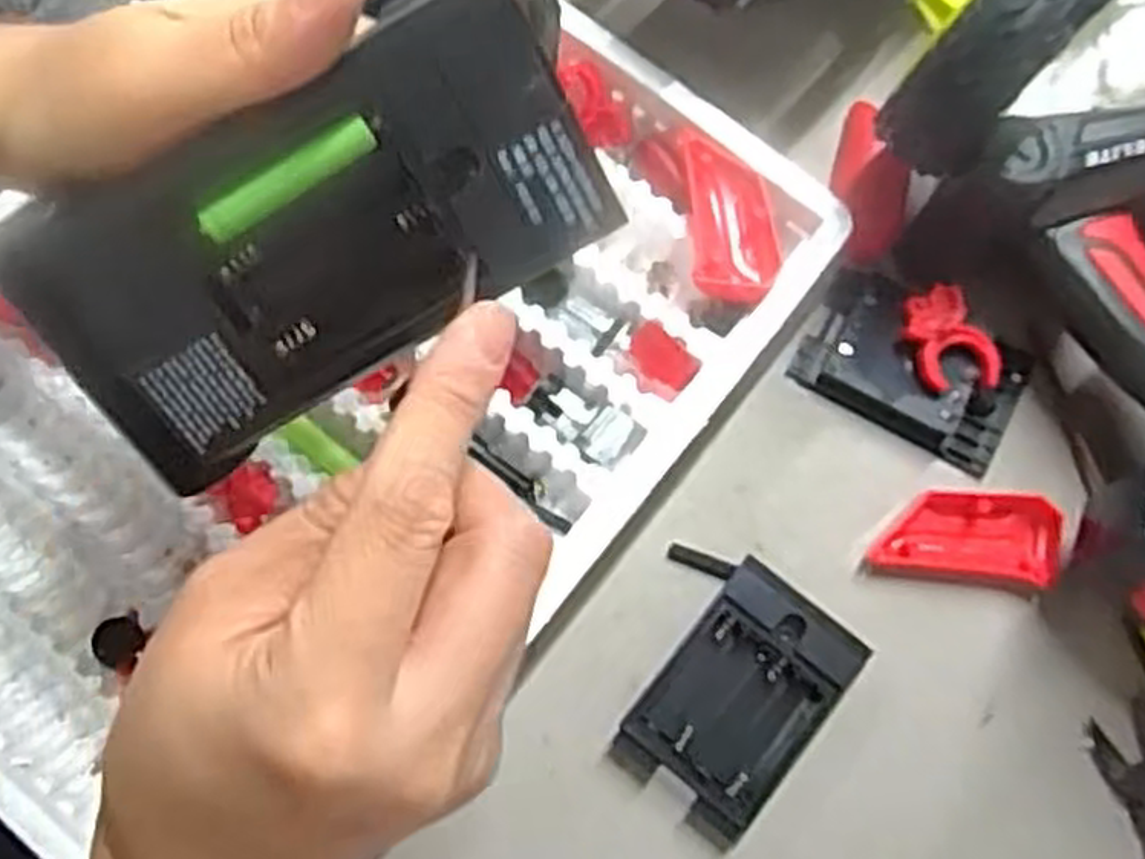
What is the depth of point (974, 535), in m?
0.389
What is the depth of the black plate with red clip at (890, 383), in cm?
40.9
